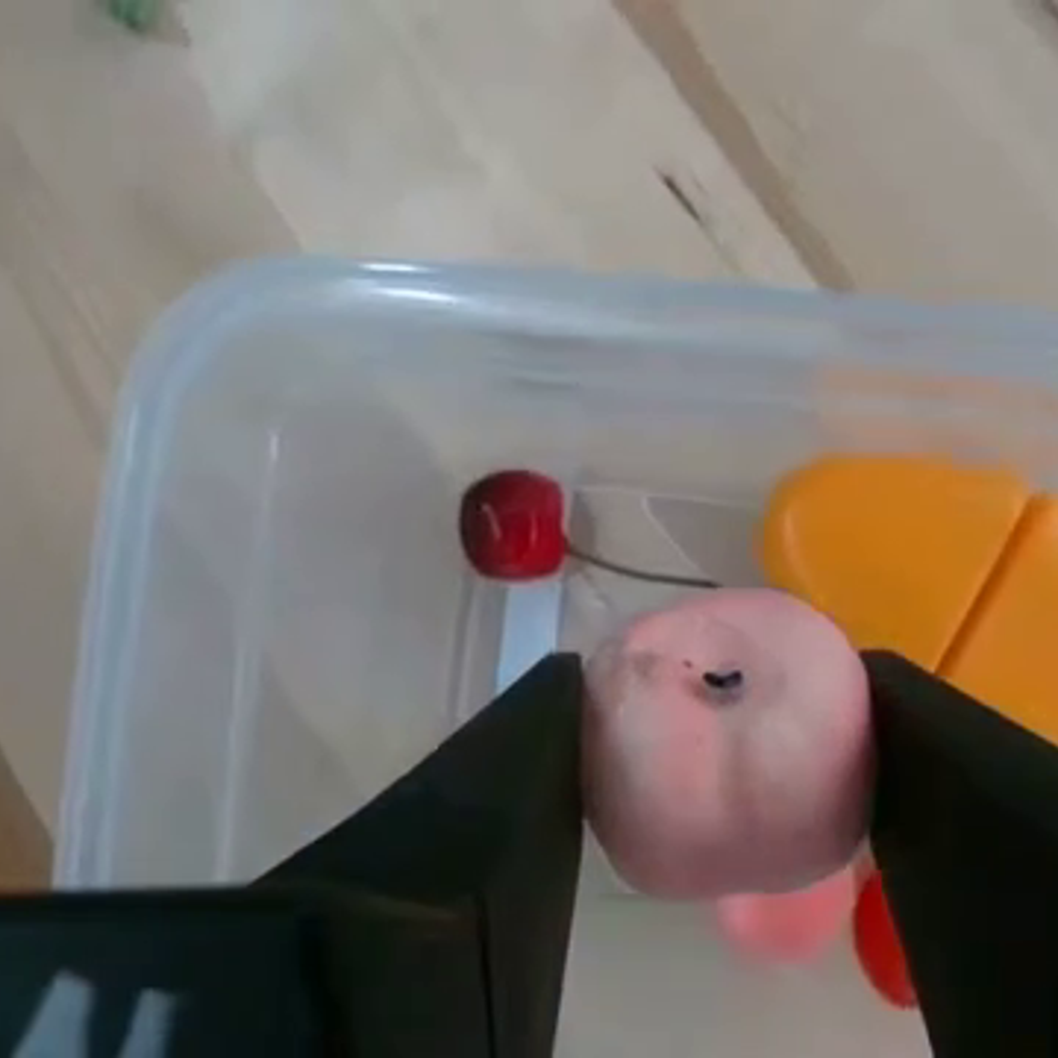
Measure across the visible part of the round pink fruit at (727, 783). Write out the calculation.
Actual size ≈ 2.9 cm
Opposite edges: (727, 592), (727, 894)
Size in pixels = 894 − 592 = 302 px
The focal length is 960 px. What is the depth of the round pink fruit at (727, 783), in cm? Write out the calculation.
Depth = focal length × actual size ÷ size in pixels = 960 × 2.9 ÷ 302 = 9.2 cm
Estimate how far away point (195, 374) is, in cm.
13.1
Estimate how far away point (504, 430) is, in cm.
20.8
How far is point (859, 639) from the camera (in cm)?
16.1
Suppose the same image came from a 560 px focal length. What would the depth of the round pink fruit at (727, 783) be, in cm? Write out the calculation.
Depth = focal length × actual size ÷ size in pixels = 560 × 2.9 ÷ 302 = 5.4 cm
